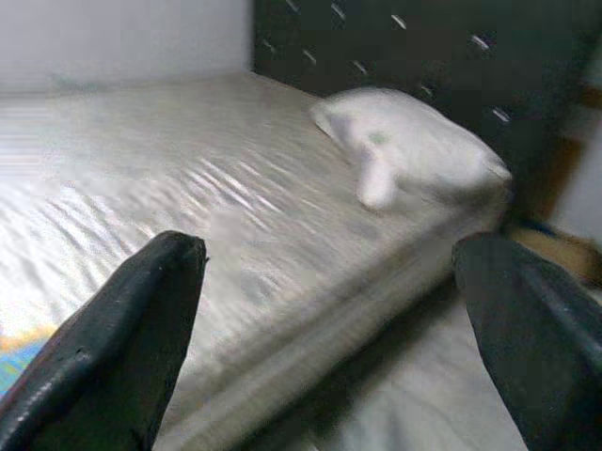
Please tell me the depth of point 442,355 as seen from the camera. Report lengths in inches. It's roughly 37.2 in from the lens.
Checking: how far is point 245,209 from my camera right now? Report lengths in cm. I'd say 79.7 cm.
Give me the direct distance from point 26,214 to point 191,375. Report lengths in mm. The distance is about 493 mm.
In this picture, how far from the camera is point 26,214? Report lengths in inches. Around 28.4 in.
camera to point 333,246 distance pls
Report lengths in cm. Somewhere near 72.9 cm.
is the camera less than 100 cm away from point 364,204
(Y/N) Y.
